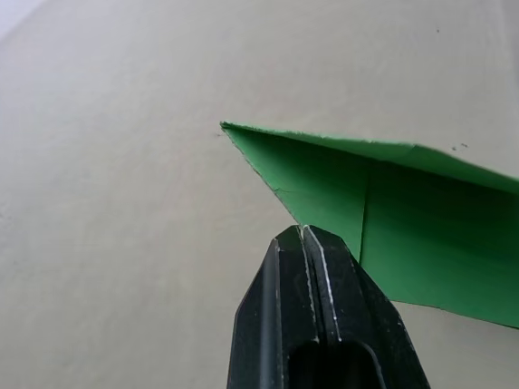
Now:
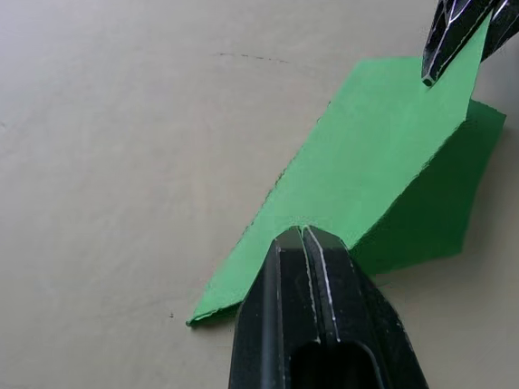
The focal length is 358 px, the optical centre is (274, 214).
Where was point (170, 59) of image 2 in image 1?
[166, 140]
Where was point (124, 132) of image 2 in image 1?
[116, 221]
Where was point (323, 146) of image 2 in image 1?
hidden
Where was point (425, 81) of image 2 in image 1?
moved
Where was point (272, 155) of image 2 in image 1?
[260, 245]
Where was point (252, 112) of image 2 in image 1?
[243, 197]
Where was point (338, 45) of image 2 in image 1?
[333, 121]
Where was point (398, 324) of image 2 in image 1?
on the gripper
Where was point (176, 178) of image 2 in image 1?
[163, 271]
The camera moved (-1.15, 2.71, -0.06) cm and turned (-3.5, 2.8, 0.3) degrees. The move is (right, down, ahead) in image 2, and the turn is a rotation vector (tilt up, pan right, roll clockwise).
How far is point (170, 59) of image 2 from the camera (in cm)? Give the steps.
In image 1: (166, 140)
Lens distortion: small
Corrected for the turn = (166, 140) rotated by (3.5, -2.8, -0.3) degrees = (144, 116)
Disparity in y = 116 - 59 = 57 px
Pixels from centre = 116 - 214 = -98 px
Depth = (focal length * move down - pixels from centre * move ahead) / disparity = (358 * 2.71 - (-98) * (-0.06)) / 57 = (970.18 - 5.88) / 57 = 964.3 / 57 = 16.9 cm
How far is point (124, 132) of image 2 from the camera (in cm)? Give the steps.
In image 1: (116, 221)
Lens distortion: small
Corrected for the turn = (116, 221) rotated by (3.5, -2.8, -0.3) degrees = (94, 200)
Disparity in y = 200 - 132 = 68 px
Pixels from centre = 200 - 214 = -14 px
Depth = (focal length * move down - pixels from centre * move ahead) / disparity = (358 * 2.71 - (-14) * (-0.06)) / 68 = (970.18 - 0.84) / 68 = 969.34 / 68 = 14.3 cm
